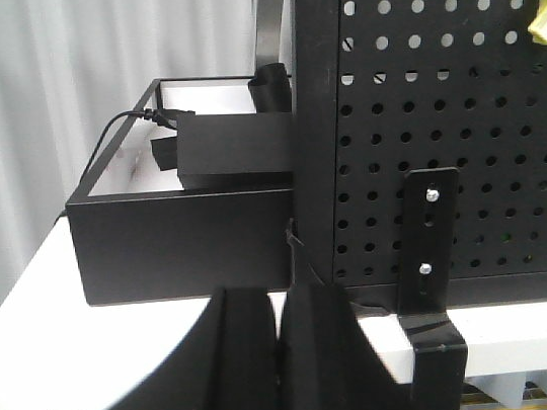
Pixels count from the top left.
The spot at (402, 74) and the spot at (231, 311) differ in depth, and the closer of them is the spot at (231, 311).
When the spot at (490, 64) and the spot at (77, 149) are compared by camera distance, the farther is the spot at (77, 149).
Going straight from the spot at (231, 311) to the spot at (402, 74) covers 181 millimeters.
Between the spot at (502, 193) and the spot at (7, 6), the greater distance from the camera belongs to the spot at (7, 6).
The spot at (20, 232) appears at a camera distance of 1014 millimeters.
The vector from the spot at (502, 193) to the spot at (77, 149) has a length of 876 millimeters.
